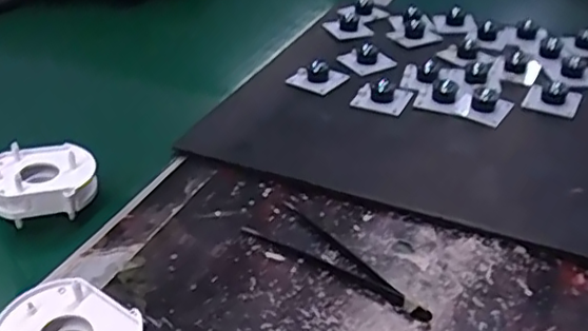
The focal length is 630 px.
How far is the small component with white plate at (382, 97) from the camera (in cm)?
54.8
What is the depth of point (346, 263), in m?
0.38
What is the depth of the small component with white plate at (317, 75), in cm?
58.2
